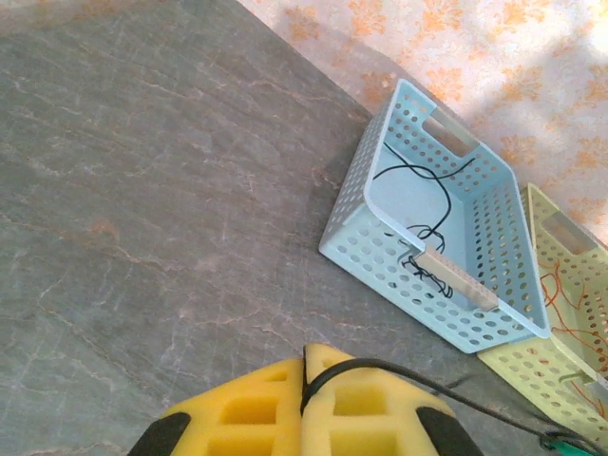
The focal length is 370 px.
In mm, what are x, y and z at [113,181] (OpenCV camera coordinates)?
(-139, -35, 277)

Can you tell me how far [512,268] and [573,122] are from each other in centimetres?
24.7

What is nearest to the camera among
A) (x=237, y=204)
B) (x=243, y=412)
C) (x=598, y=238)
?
(x=243, y=412)

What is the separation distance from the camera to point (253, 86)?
1.465ft

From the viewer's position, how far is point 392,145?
541 millimetres

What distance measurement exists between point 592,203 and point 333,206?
423 mm

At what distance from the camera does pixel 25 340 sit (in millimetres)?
197

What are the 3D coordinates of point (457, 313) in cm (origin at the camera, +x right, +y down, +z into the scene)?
(14.3, 7.6, 33.7)

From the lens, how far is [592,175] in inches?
20.49

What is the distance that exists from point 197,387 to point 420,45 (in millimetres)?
497

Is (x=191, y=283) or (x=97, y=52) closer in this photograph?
(x=191, y=283)

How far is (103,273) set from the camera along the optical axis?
23.8 cm

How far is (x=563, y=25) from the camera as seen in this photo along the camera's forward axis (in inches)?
17.26

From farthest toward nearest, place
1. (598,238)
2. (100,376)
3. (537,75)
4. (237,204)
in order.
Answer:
(598,238) → (537,75) → (237,204) → (100,376)

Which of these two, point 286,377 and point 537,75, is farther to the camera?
point 537,75

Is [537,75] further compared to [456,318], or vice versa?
[537,75]

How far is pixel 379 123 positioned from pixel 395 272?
0.582ft

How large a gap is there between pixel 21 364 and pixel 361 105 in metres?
0.520

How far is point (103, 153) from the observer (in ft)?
0.940

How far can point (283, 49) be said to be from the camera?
21.30 inches

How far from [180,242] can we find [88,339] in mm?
90

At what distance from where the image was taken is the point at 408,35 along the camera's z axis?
50.1cm

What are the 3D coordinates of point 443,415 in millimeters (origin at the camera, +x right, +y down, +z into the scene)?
(24, 31, 61)
